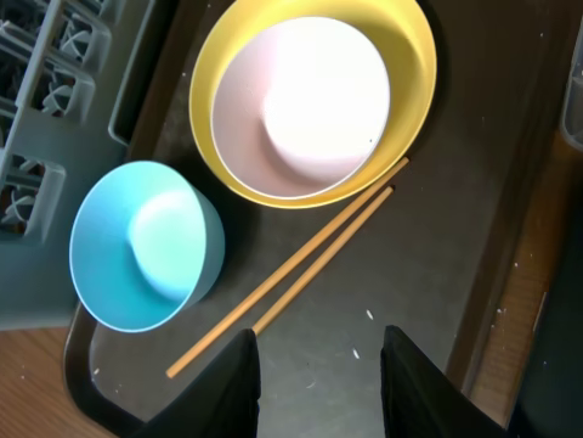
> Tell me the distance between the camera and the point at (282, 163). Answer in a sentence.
The camera sees the point at (282, 163) at a depth of 296 mm.
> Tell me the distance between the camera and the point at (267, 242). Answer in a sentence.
The camera sees the point at (267, 242) at a depth of 298 mm.
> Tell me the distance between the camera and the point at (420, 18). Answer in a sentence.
The camera sees the point at (420, 18) at a depth of 256 mm.
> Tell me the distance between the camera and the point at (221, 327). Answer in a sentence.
The camera sees the point at (221, 327) at a depth of 302 mm.
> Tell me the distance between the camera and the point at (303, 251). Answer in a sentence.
The camera sees the point at (303, 251) at a depth of 286 mm.
